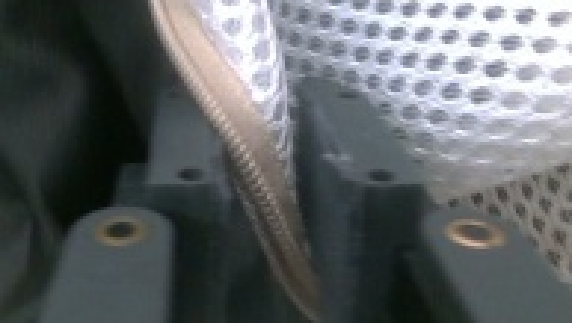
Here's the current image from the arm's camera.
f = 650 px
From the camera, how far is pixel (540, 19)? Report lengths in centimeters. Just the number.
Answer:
11.0
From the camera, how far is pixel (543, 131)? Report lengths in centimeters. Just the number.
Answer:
10.6
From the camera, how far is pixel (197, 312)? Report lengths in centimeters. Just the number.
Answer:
7.8
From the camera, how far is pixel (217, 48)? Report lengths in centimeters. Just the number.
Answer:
9.2
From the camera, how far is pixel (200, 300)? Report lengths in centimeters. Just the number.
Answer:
7.8
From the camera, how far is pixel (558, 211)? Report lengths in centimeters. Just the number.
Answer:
13.9
